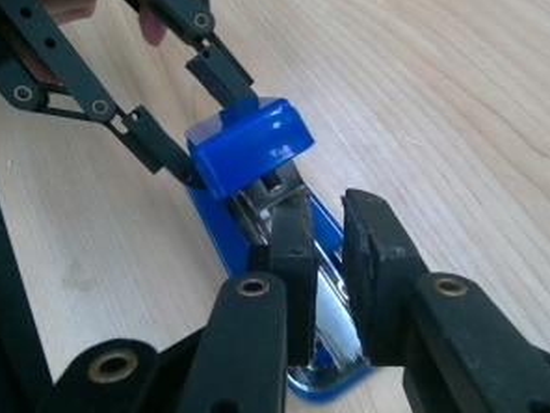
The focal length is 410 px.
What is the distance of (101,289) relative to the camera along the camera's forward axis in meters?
0.202

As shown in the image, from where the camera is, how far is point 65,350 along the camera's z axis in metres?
0.193

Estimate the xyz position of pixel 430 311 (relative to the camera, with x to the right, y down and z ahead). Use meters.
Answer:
(0.025, 0.017, 0.065)

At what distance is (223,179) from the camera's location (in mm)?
116

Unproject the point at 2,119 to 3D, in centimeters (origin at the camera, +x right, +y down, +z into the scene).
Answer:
(-16.8, -5.4, 25.7)

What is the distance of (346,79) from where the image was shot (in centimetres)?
23.0

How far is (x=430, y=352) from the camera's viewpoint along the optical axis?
67mm

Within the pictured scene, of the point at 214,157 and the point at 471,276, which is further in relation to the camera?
the point at 471,276

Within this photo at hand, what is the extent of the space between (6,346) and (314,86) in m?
0.239

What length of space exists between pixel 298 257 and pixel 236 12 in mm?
233

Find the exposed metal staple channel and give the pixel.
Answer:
(324, 304)

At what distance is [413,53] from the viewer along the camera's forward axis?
0.755ft

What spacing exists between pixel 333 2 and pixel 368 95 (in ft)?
0.251

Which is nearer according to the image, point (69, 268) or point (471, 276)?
point (471, 276)

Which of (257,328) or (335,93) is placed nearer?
(257,328)

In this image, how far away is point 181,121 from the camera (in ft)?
0.772

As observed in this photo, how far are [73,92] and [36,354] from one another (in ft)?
0.617

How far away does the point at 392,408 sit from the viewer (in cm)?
16.2
